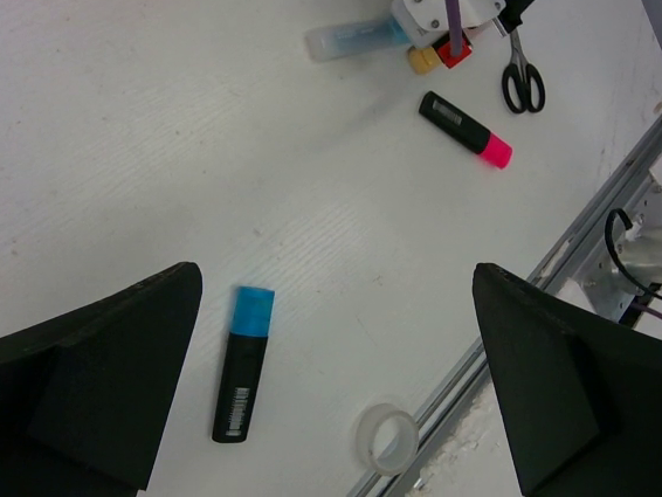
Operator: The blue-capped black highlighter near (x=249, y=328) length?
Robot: 104 mm
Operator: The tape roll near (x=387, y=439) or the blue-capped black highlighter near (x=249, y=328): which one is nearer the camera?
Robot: the blue-capped black highlighter
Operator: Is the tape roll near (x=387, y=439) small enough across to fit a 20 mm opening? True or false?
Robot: false
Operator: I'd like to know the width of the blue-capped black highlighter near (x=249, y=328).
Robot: 24 mm
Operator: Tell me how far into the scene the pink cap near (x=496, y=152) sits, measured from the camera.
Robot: 430 mm
